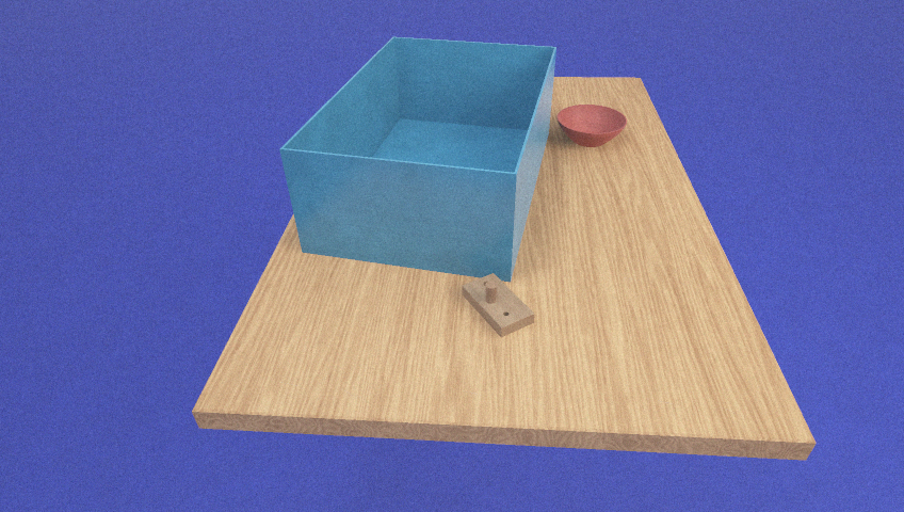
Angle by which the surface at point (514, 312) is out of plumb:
89 degrees
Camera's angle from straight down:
52 degrees
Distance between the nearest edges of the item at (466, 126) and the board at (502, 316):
0.4 centimeters
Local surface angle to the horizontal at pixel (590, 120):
49 degrees
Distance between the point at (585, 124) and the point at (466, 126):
20.5 centimeters
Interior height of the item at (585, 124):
3.5 centimeters
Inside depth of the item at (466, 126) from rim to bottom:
14.3 centimeters
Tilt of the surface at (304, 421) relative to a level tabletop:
88 degrees
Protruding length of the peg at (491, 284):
2.2 centimeters
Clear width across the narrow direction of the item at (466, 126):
26.3 centimeters
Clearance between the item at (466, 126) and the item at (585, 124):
1.2 centimeters
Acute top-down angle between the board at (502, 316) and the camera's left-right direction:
60 degrees
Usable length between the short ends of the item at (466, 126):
39.8 centimeters
